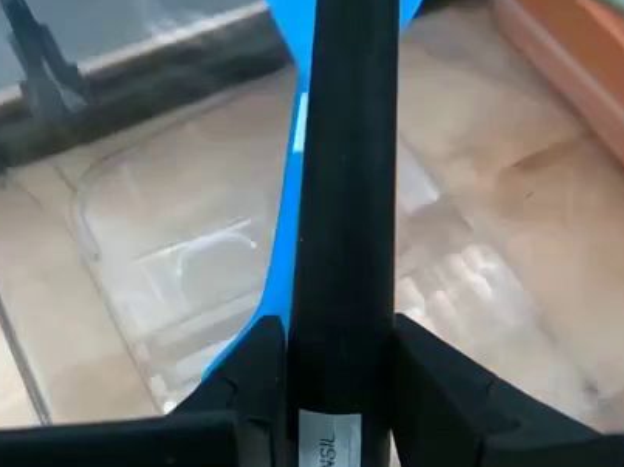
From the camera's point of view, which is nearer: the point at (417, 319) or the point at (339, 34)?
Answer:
The point at (339, 34) is in front.
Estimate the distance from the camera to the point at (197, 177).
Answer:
That's 0.221 m.
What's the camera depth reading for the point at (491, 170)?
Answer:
That's 0.231 m.
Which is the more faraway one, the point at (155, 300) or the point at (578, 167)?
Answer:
The more distant is the point at (578, 167).
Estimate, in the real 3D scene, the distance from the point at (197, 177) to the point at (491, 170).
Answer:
Somewhere around 0.133 m.
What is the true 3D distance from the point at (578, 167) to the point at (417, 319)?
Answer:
0.109 m or so.
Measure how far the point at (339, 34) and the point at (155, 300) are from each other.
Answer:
Best guess: 0.133 m.
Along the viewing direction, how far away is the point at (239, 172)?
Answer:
That's 0.223 m.
